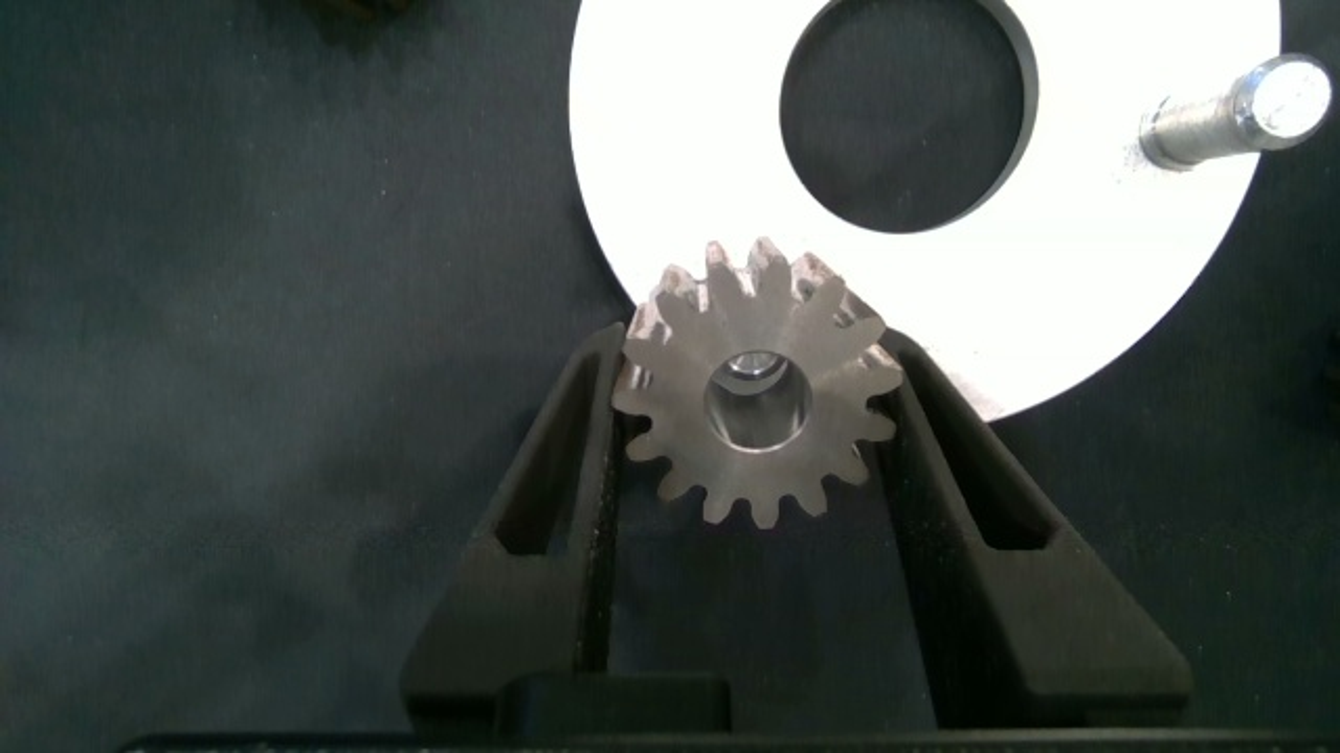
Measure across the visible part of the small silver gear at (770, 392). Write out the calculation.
Real size ~ 3.9 cm
Edge pixels: (631, 326), (869, 440)
Apparent size = sqrt((869 - 631)**2 + (440 - 326)**2) = 264 px
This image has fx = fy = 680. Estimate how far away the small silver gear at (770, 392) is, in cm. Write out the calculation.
Depth = focal length * real size / apparent size = 680 * 3.9 / 264 = 10.0 cm
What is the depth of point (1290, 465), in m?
0.15
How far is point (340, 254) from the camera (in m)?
0.16
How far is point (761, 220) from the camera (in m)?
0.14
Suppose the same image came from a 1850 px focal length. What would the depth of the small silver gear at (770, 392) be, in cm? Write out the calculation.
Depth = focal length * real size / apparent size = 1850 * 3.9 / 264 = 27.3 cm
